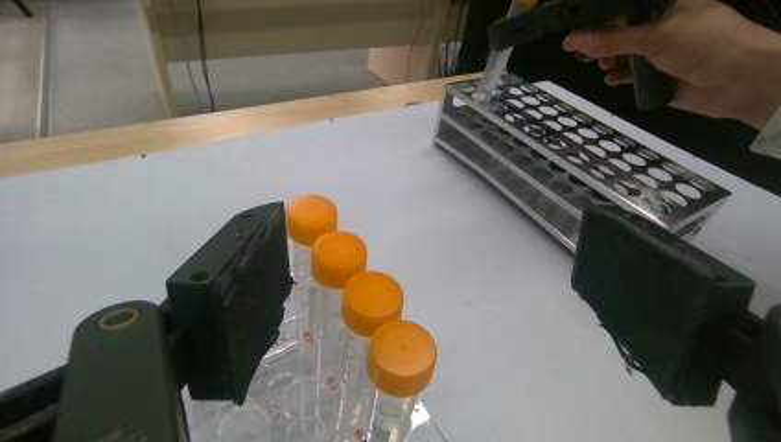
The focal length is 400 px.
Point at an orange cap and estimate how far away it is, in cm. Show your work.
Pixel: (402, 347)
Edge pixels: (401, 321), (401, 396)
Size in pixels = 396 - 321 = 75 px
Physical size ≈ 2.2 cm
Depth = focal length × physical size / size in pixels = 400 × 2.2 / 75 = 11.7 cm
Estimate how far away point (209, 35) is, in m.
1.364
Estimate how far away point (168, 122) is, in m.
0.464
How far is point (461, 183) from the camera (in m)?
0.403
